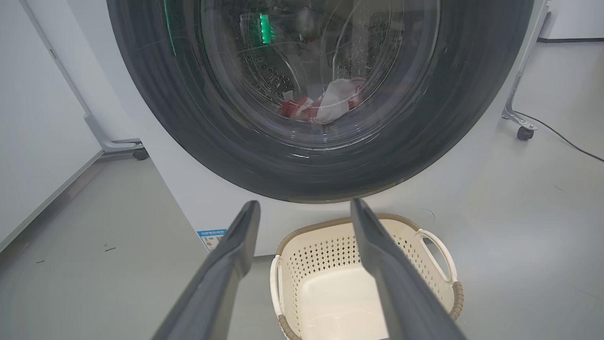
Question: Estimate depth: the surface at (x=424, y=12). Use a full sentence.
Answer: In camera coordinates, the surface at (x=424, y=12) has a depth of 27.8 cm.

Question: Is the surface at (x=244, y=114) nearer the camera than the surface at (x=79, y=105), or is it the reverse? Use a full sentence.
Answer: The surface at (x=244, y=114) and the surface at (x=79, y=105) differ in depth, and the closer of them is the surface at (x=244, y=114).

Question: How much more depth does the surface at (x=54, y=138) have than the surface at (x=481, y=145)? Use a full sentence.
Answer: The additional distance from the camera to the surface at (x=54, y=138), beyond the surface at (x=481, y=145), is 41.1 cm.

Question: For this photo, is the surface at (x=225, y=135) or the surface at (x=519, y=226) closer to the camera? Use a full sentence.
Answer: Of the surface at (x=225, y=135) and the surface at (x=519, y=226), the shallower in depth is the surface at (x=225, y=135).

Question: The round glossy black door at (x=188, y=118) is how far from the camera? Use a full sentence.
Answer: The camera is separated from the round glossy black door at (x=188, y=118) by 30.5 cm.

